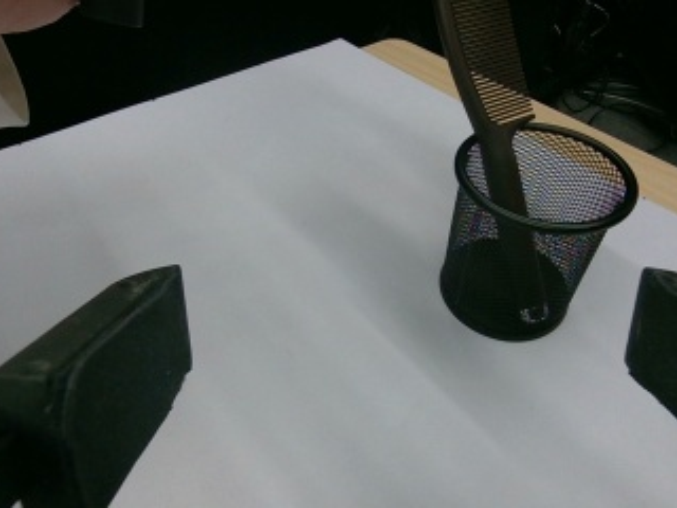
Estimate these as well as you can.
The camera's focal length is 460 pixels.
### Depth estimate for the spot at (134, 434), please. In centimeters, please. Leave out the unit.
7.0

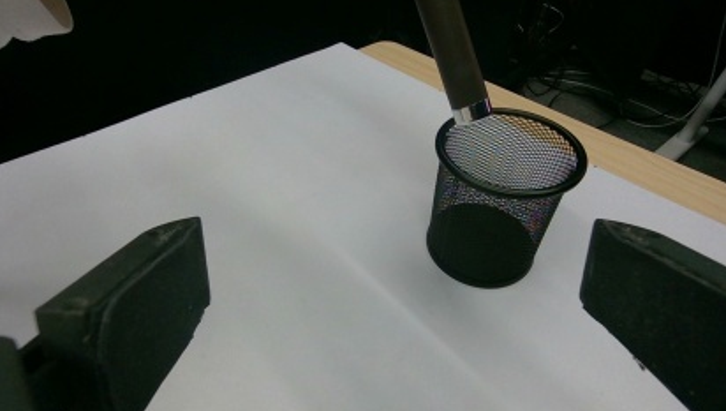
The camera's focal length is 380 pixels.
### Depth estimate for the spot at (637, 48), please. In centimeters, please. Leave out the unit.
137.4

